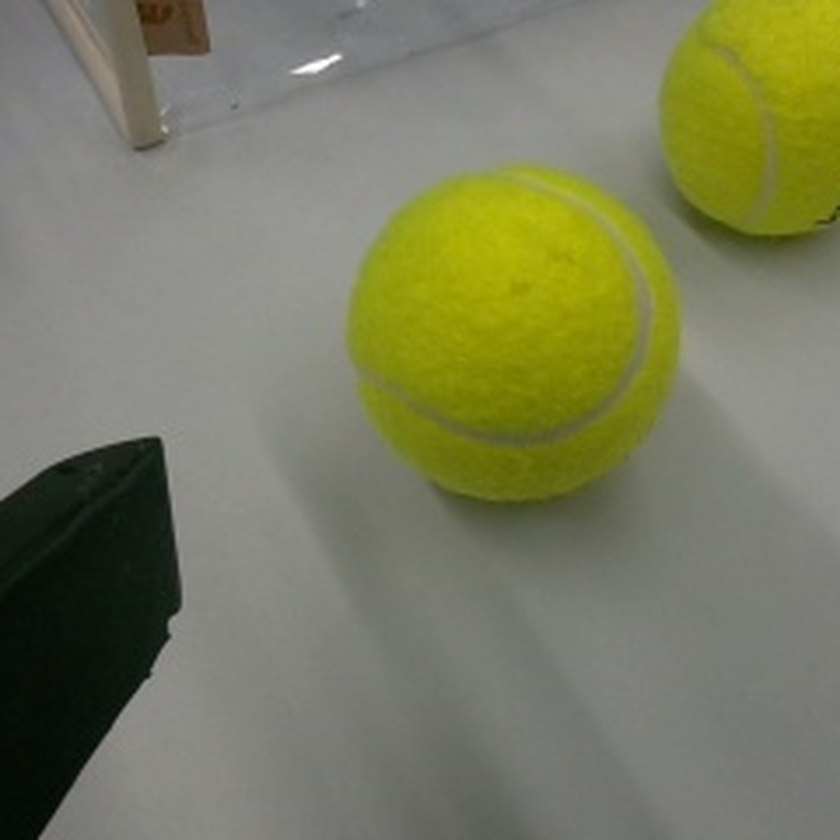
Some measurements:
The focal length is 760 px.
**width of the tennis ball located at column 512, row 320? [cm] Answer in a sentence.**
Measured across, the tennis ball located at column 512, row 320 comes to 6.1 centimetres.

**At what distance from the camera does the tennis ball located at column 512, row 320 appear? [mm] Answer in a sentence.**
The z-distance from the camera to the tennis ball located at column 512, row 320 is 123 millimetres.

